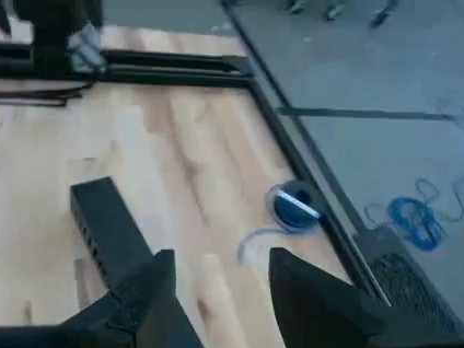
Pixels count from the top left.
- For the next grasp on the small blue tape roll at column 294, row 206, shift left or shift right?
= right
- What's the distance to the small blue tape roll at column 294, row 206 from the camera position, in m? Digits only.
= 0.509
